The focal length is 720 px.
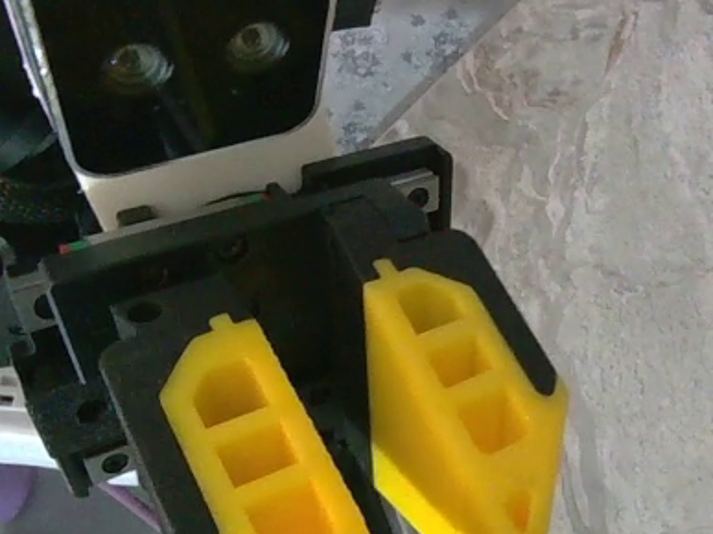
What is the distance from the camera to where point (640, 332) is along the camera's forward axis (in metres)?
0.379

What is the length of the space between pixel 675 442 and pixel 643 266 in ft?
0.345

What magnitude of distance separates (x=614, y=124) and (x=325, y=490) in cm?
40.9

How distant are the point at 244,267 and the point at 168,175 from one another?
2.2 centimetres

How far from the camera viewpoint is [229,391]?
0.403 feet

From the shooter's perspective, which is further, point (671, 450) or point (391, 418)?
point (671, 450)

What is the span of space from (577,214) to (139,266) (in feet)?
1.177

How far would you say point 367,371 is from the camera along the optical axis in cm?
14.2

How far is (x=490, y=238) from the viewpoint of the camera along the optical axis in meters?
0.487

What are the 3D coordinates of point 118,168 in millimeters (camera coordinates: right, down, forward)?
(-42, -17, 134)

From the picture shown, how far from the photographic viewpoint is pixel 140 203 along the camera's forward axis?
145 mm

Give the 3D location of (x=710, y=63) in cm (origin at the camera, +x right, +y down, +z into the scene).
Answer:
(21.5, -12.4, 42.7)

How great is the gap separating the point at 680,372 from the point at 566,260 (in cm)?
10.8

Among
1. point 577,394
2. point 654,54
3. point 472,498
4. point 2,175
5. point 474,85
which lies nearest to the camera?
point 472,498

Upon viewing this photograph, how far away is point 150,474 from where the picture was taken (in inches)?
4.25

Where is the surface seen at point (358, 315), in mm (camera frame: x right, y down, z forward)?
(1, 10, 139)

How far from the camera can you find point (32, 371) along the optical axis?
152 millimetres

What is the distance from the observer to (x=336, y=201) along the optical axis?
148 mm

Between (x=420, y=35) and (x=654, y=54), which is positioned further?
(x=420, y=35)

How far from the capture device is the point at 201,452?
0.111 metres

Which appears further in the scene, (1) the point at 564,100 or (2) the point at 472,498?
(1) the point at 564,100

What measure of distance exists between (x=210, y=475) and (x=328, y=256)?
0.178ft

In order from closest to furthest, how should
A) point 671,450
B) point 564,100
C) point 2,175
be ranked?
1. point 2,175
2. point 671,450
3. point 564,100
